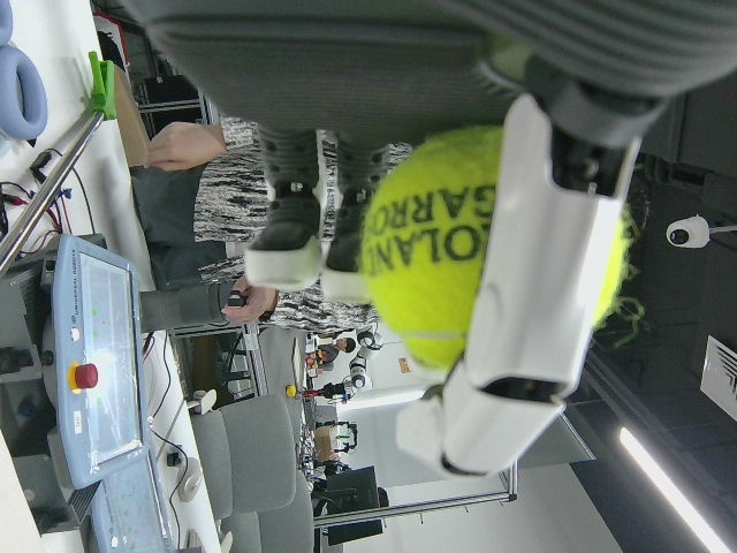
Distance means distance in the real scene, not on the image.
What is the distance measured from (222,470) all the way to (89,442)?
156.4 cm

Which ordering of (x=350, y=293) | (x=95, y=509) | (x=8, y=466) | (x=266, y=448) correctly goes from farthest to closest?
(x=266, y=448)
(x=95, y=509)
(x=8, y=466)
(x=350, y=293)

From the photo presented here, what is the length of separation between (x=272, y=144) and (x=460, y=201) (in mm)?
72

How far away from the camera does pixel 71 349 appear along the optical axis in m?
0.62

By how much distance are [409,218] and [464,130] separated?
0.02 m

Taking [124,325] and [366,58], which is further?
[124,325]

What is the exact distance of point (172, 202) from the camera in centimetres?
115.6

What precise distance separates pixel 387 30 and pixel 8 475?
1.944ft

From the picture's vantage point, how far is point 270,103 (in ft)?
0.31

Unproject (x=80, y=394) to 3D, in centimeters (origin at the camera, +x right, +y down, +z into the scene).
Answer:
(-34.0, 14.1, 62.2)

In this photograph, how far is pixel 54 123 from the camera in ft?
2.73

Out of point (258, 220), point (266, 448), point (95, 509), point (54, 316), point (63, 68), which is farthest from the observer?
point (266, 448)

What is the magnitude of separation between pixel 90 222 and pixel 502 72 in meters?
0.99

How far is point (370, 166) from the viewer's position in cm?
15.8

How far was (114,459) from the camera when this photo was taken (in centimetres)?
69.2

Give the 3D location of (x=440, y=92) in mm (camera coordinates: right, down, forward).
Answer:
(12, -30, 89)

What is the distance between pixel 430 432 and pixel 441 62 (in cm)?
6.6

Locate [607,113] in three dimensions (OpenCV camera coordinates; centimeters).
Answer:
(3.0, -2.0, 6.6)

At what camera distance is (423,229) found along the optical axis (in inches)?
3.83

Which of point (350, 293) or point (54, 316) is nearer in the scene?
point (350, 293)

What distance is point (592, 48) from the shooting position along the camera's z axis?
59 mm

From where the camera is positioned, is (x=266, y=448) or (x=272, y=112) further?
(x=266, y=448)

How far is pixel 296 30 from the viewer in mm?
77
